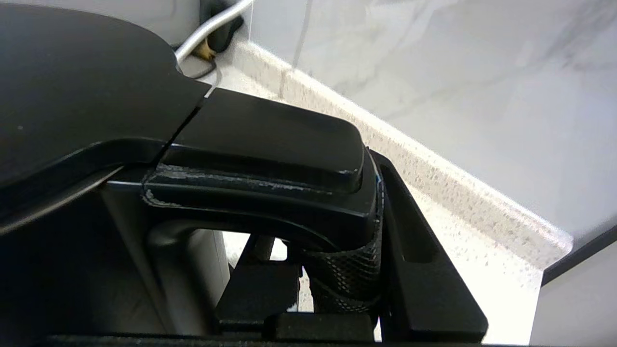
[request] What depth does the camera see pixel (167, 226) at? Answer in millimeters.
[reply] ~77 millimeters
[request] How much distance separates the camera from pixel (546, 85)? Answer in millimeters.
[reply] ~278 millimeters
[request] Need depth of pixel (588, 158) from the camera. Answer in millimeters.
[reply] ~282 millimeters
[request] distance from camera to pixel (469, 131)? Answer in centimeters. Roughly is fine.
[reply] ~34 centimeters
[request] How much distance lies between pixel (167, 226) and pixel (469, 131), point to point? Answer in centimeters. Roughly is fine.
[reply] ~34 centimeters
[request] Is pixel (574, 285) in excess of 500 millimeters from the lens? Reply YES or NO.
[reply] NO
